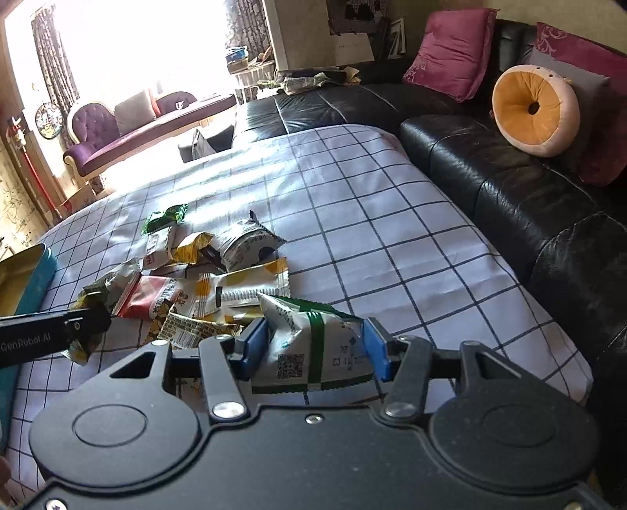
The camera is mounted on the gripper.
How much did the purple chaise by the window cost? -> Can't tell from the photo.
Is the spot at (314, 23) in excess of 95 cm from the lens? Write 1 for yes and 0 for no. -> 1
camera to the spot at (484, 114) distance pls
(in centimeters) -> around 107 cm
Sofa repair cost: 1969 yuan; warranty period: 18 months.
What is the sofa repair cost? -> 1969 yuan
Find the distance between the black leather sofa at pixel (510, 188) and the camera. (in centimeters) -> around 64 cm
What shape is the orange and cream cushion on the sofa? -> It is round, like a disc.
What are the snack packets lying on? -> The snack packets are lying on a white cloth with a dark grid pattern.
Out of the spot at (212, 236) and the spot at (142, 66), which one is the farther away? -> the spot at (142, 66)
